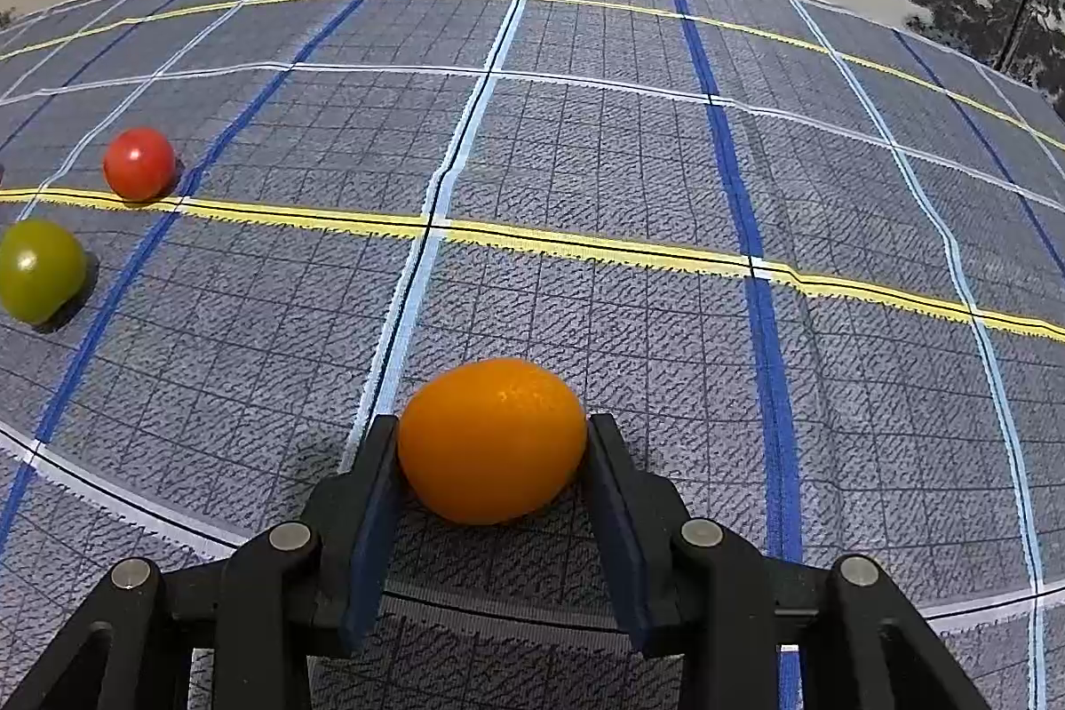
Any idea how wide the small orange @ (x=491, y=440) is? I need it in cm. 3.7
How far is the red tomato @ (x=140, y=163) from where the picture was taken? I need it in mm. 174
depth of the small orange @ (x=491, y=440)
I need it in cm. 9.8
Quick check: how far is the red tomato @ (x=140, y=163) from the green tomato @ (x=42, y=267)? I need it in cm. 5.8
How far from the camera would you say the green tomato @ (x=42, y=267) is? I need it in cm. 13.6
